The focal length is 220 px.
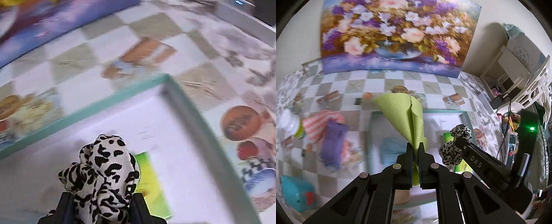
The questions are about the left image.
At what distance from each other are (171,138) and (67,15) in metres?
0.26

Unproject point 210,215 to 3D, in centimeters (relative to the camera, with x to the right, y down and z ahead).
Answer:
(7.0, 9.1, 17.6)

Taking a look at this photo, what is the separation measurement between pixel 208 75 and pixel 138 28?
0.422 ft

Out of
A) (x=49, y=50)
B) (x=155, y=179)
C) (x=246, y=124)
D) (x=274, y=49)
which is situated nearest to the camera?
(x=155, y=179)

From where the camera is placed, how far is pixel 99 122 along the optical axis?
237 mm

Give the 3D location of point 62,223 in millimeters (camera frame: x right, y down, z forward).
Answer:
(-31, 47, 80)

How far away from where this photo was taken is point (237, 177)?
0.550 feet

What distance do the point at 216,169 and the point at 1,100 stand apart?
11.91 inches

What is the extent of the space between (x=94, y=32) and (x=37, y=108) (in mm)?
152

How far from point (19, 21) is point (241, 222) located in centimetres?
39.7

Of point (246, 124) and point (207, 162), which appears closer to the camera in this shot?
point (207, 162)

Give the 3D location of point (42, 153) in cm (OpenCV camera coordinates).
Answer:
(-10.7, 4.6, 22.5)

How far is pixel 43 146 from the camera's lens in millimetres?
225

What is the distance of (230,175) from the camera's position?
176 millimetres

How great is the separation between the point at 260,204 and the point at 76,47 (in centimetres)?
31.4

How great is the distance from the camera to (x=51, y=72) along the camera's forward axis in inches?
11.52

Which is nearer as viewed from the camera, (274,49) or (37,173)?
(37,173)

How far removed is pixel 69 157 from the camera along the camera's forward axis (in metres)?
0.22

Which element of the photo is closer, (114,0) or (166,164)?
(166,164)

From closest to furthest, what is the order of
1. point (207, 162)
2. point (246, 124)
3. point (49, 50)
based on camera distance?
point (207, 162), point (246, 124), point (49, 50)

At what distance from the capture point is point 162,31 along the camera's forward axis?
30.6 cm

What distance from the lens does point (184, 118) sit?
22.7cm

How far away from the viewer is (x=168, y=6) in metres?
0.34
